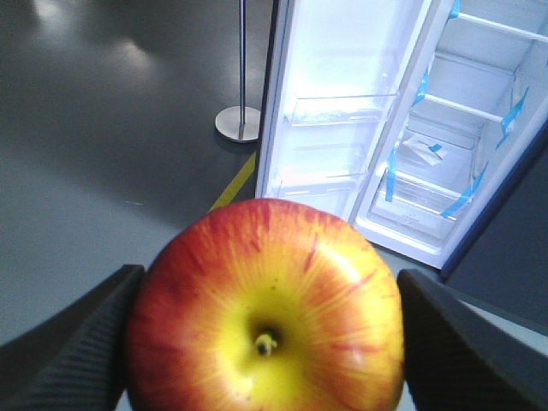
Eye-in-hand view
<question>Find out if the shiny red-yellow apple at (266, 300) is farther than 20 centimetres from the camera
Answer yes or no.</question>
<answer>No</answer>
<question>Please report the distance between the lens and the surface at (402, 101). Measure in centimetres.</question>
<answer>115.4 centimetres</answer>
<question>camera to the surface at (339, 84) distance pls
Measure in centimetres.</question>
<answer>107.3 centimetres</answer>
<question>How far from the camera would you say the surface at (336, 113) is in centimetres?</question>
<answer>106.6 centimetres</answer>
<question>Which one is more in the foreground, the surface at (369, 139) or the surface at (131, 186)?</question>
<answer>The surface at (369, 139)</answer>
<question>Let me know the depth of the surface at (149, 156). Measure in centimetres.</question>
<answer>190.2 centimetres</answer>
